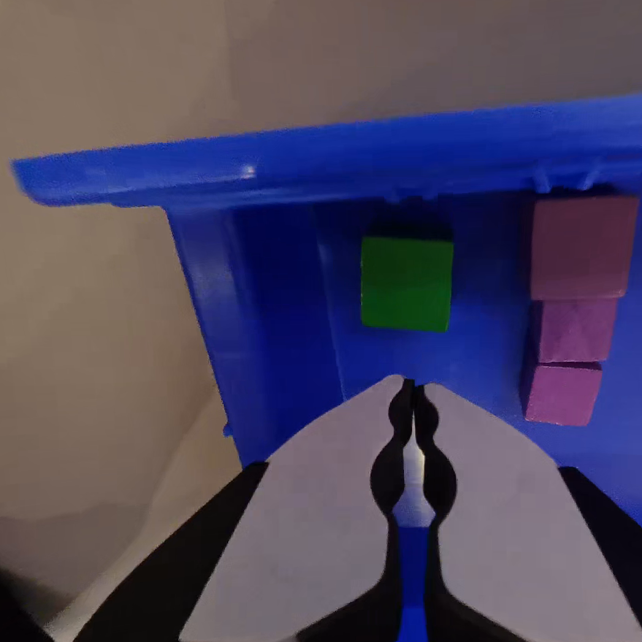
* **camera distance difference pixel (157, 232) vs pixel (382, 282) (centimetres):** 3.9
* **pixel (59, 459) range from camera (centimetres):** 22.7
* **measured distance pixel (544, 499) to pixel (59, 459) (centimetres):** 21.3
